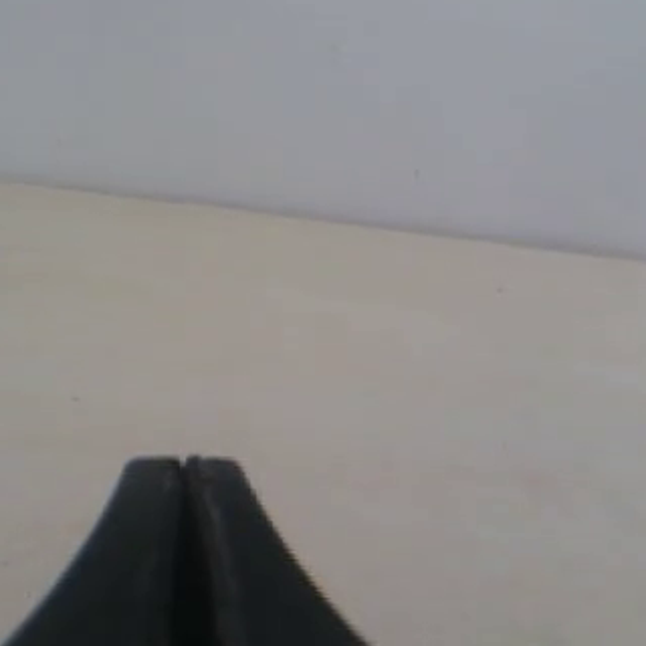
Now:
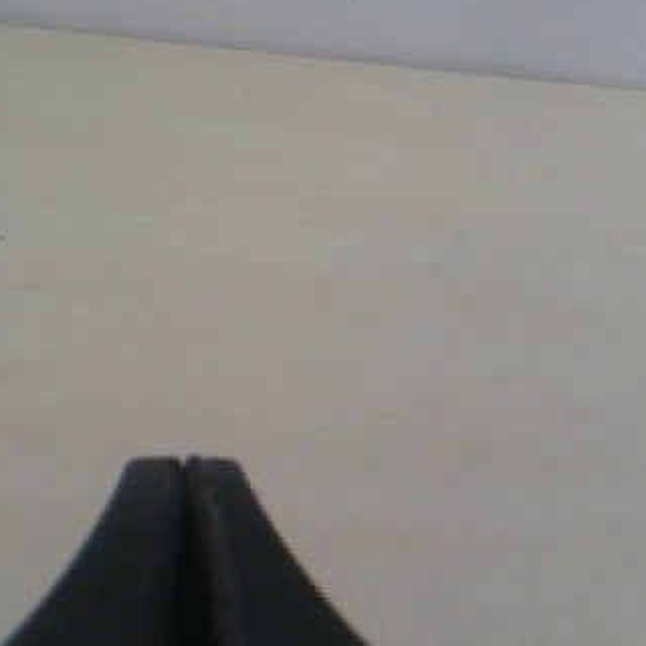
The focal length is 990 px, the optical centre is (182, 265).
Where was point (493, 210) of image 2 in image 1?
[559, 388]
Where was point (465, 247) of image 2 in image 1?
[531, 425]
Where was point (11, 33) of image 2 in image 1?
[88, 198]
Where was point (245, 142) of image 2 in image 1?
[310, 310]
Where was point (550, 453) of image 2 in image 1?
out of view
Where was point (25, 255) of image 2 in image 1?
[96, 418]
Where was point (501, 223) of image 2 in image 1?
[568, 401]
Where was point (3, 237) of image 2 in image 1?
[75, 399]
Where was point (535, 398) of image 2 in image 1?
[608, 590]
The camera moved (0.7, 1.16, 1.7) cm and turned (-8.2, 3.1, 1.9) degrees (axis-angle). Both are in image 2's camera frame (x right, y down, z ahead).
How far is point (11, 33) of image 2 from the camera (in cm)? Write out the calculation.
In image 1: (88, 198)
Lens distortion: small
Corrected for the turn = (88, 198) rotated by (8.2, -3.1, -1.9) degrees = (26, 56)
Shift in y = 56 - 33 = 23 px
Pixels from centre = 56 - 265 = -209 px
Depth = (focal length · move down - pixels from centre · move ahead) / shift = (990 · 1.16 - (-209) · 1.7) / 23 = (1148.4 - (-355.3)) / 23 = 1503.7 / 23 = 65.4 cm
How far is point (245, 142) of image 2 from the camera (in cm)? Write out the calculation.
In image 1: (310, 310)
Lens distortion: small
Corrected for the turn = (310, 310) rotated by (8.2, -3.1, -1.9) degrees = (255, 165)
Shift in y = 165 - 142 = 23 px
Pixels from centre = 165 - 265 = -100 px
Depth = (focal length · move down - pixels from centre · move ahead) / shift = (990 · 1.16 - (-100) · 1.7) / 23 = (1148.4 - (-170)) / 23 = 1318.4 / 23 = 57.3 cm
